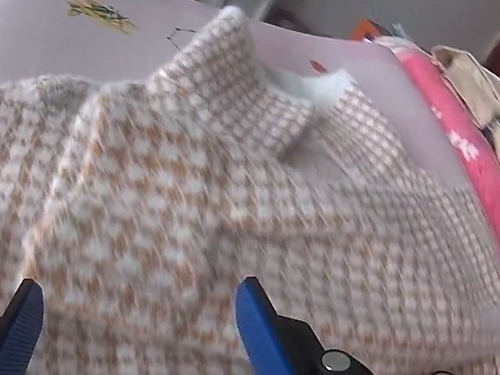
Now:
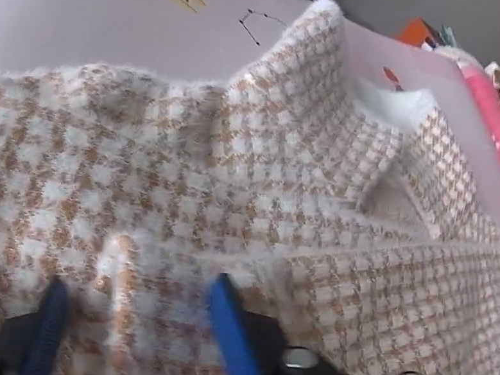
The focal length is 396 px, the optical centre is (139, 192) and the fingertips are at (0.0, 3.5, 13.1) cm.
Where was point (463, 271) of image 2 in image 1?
[398, 216]
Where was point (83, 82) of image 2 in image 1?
[36, 86]
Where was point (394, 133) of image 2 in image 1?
[306, 105]
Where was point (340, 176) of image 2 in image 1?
[251, 140]
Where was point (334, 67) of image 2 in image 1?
[242, 59]
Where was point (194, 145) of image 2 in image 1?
[115, 125]
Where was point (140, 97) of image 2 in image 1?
[79, 94]
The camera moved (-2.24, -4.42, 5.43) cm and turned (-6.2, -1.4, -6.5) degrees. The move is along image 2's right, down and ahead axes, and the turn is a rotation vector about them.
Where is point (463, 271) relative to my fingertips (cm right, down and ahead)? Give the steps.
Match in image 1: (398, 216)
Lens distortion: too large to triangulate
Estimated depth ≈ 16.9 cm
Right of the camera ≈ 18.9 cm
Down from the camera ≈ 4.6 cm
From the fingertips = (right, down, depth) - fingertips = (18.9, 4.6, 16.9) - (0.0, 3.5, 13.1) = (18.9, 1.1, 3.8) cm
Between the fingers? no
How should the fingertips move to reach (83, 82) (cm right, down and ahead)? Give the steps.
Match in image 1: (36, 86)
Lens distortion: small
With the camera's turn undone = (36, 86) rotated by (6.2, 1.4, 6.5) degrees = (58, 28)
Shift in y = 28 - 82 = -54 px
Pixels from centre = 28 - 192 = -164 px
Depth = (focal length × move down - pixels from centre × move ahead) / shift = (396 × (-4.42) - (-164) × 5.43) / (-54) = (-1750.32 - (-890.52)) / (-54) = -859.8 / (-54) = 15.9 cm
Right of the camera ≈ -2.3 cm
Down from the camera ≈ -4.6 cm
From the fingertips = (right, down, depth) - fingertips = (-2.3, -4.6, 15.9) - (0.0, 3.5, 13.1) = (-2.3, -8.1, 2.8) cm
Between the fingers? no
